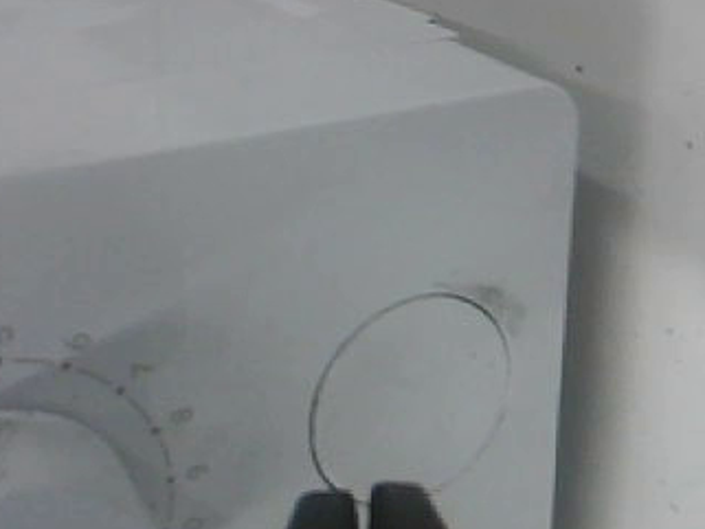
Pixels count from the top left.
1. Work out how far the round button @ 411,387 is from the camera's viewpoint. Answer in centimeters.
about 16.2 cm
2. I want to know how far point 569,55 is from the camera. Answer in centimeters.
about 18.9 cm
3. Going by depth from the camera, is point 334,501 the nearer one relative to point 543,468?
yes
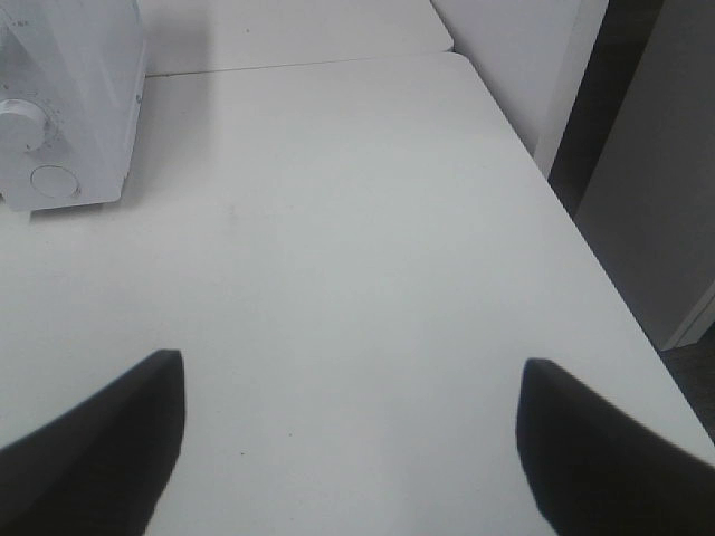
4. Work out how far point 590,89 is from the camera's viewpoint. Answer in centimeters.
about 200.6 cm
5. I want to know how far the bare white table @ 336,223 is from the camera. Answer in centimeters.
about 50.7 cm
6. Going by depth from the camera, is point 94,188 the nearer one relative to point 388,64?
yes
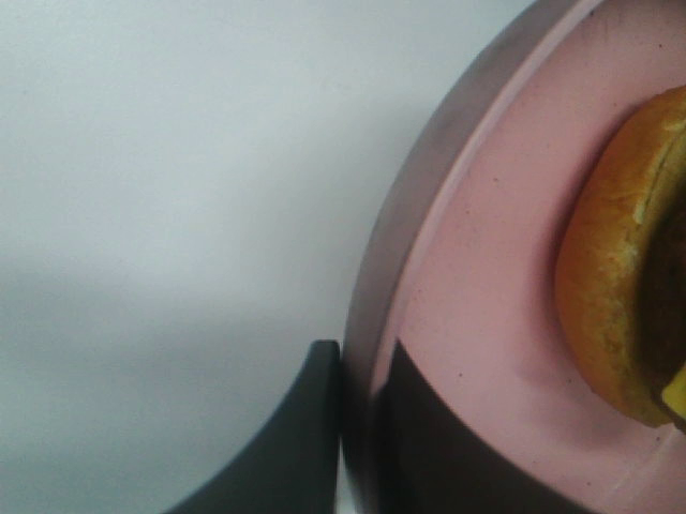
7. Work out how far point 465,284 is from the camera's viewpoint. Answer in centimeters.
about 13.0 cm
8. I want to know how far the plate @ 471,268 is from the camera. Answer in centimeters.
about 13.0 cm
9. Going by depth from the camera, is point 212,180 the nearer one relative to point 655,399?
no
